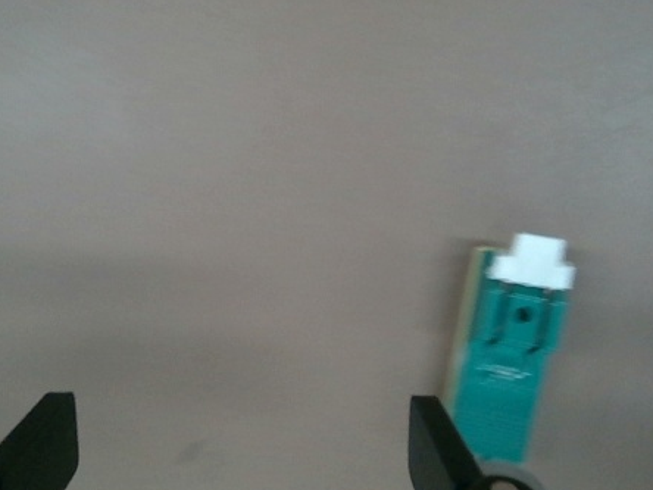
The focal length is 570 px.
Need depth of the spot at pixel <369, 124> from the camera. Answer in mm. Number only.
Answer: 359
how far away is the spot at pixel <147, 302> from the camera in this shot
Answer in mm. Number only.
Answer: 381
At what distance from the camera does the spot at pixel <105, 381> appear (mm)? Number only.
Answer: 388
